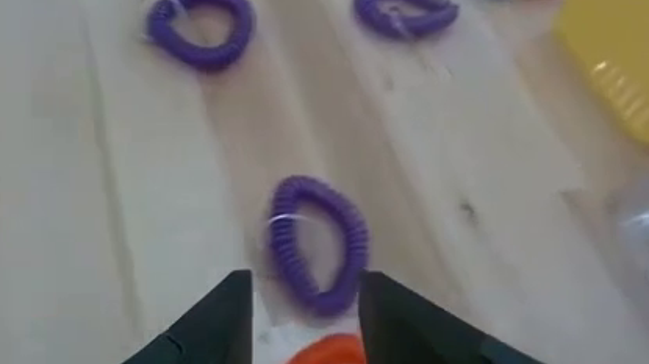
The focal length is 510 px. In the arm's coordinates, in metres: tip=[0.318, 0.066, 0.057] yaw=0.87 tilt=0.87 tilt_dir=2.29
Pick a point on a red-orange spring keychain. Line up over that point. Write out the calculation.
Red-orange spring keychain: at (335, 353)
Spot straight below the gripper: (252, 356)
Gap right in the image ≈ 0.028 m
Gap up in the image ≈ 0.001 m
Image right, in the arm's axes = (cos(yaw), sin(yaw)) = (cos(0.87), sin(0.87)) = (0.645, 0.764)
Image up, in the arm's axes = (-sin(yaw), cos(yaw)) = (-0.764, 0.645)
Move = gap right × image right + gap up × image up = 0.028 × (0.645, 0.764) + 0.001 × (-0.764, 0.645) = (0.017, 0.022) m
Goal = tip + move = (0.318, 0.066) + (0.017, 0.022) = (0.335, 0.088) m
Distance to move = √(0.017² + 0.022²) = 0.028 m
Lined up to begin with (within 0.02 m)? 0.028 ≥ 0.02, so no
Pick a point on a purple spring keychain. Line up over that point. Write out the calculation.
Purple spring keychain: at (299, 189)
Spot straight below the gripper: (252, 356)
Gap right in the image ≈ 0.017 m
Gap up in the image ≈ 0.064 m
Image right, in the arm's axes = (cos(yaw), sin(yaw)) = (cos(0.87), sin(0.87)) = (0.645, 0.764)
Image up, in the arm's axes = (-sin(yaw), cos(yaw)) = (-0.764, 0.645)
Move = gap right × image right + gap up × image up = 0.017 × (0.645, 0.764) + 0.064 × (-0.764, 0.645) = (-0.038, 0.054) m
Goal = tip + move = (0.318, 0.066) + (-0.038, 0.054) = (0.280, 0.120) m
Distance to move = √((-0.038)² + 0.054²) = 0.066 m
Lined up to begin with (within 0.02 m)? 0.066 ≥ 0.02, so no
